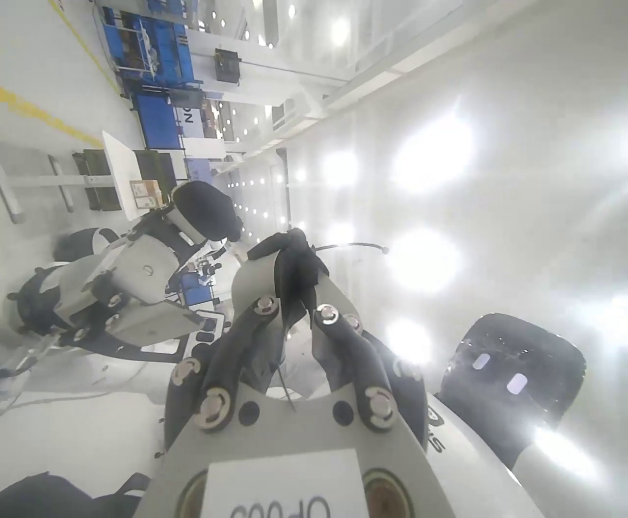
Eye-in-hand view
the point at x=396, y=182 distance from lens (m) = 4.35
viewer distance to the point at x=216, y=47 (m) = 4.50
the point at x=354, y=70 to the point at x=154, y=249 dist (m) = 6.14
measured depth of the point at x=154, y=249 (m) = 0.18
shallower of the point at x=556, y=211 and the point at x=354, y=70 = point at x=556, y=211
